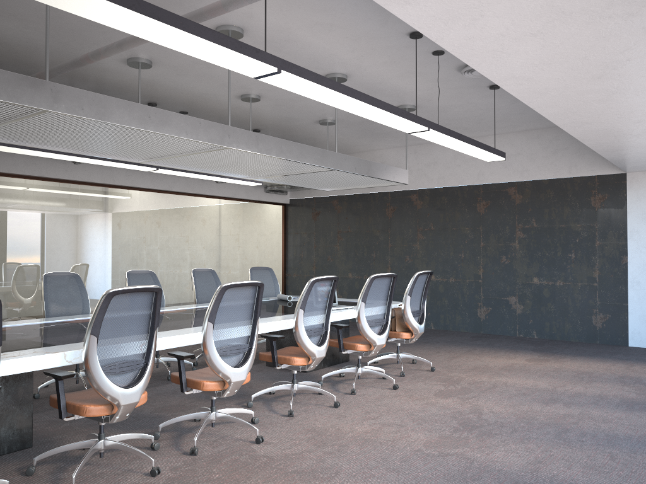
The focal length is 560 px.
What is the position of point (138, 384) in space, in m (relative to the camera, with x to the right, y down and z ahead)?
(-1.13, 0.87, 3.41)

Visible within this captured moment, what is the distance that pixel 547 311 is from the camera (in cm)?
885

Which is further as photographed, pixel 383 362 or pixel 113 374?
pixel 383 362

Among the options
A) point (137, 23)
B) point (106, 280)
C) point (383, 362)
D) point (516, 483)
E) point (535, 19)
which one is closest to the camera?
point (137, 23)

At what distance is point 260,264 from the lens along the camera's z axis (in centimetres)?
1157

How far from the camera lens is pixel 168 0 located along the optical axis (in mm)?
4406

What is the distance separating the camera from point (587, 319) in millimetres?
8500

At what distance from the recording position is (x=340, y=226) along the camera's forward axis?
11.3 meters

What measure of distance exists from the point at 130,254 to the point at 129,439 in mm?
5479

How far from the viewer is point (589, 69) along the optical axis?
3608 mm

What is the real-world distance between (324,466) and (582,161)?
6938 millimetres

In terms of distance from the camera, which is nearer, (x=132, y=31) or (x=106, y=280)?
(x=132, y=31)

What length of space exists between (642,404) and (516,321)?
415 cm

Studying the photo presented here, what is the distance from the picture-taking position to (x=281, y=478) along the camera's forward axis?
3.37 m

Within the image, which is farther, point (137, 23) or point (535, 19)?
point (535, 19)

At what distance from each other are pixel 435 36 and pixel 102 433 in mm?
3113

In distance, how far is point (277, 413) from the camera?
4.74m

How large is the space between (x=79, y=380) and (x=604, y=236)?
24.2 ft

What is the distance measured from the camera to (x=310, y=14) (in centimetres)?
466

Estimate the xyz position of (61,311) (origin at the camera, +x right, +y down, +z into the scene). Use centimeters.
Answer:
(-263, 70, 563)

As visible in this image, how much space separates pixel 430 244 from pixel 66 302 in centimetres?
636

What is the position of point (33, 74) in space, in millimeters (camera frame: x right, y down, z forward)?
(-3217, -1866, 6209)

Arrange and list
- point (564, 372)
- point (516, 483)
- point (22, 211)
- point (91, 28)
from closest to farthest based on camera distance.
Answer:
point (516, 483)
point (91, 28)
point (564, 372)
point (22, 211)
